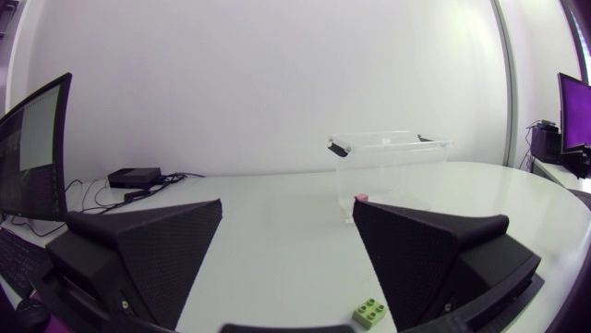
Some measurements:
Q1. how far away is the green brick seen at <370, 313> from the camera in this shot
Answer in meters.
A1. 0.176

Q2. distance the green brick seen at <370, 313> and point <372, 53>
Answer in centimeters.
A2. 82.9

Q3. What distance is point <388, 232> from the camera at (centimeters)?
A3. 7.1

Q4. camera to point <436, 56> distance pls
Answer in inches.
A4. 28.3

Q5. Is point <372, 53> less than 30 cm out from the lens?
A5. No

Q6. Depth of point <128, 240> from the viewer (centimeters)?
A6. 4.2

